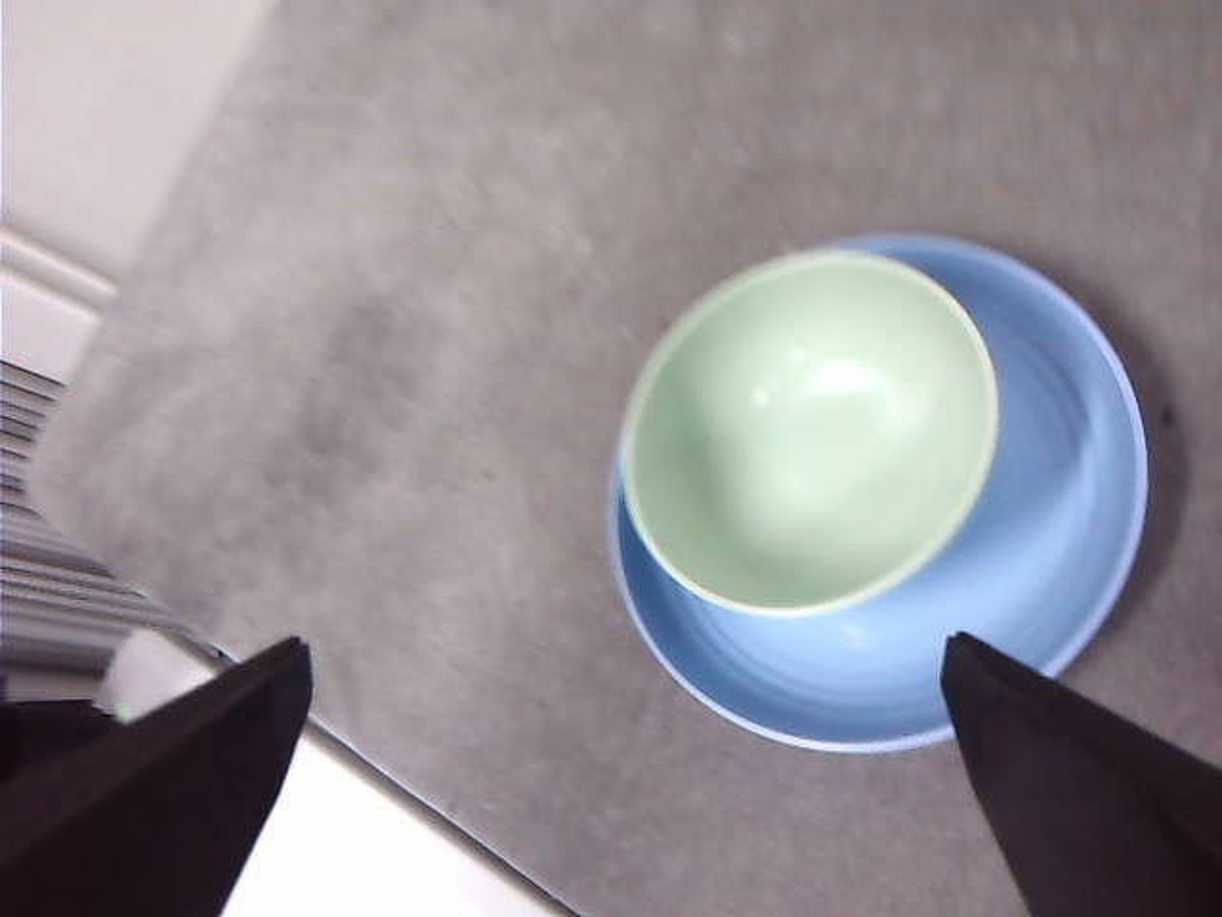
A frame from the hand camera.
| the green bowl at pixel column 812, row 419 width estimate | 5 inches |
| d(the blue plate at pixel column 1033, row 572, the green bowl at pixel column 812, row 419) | 4 inches |
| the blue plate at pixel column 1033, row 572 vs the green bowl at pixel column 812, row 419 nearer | The blue plate |
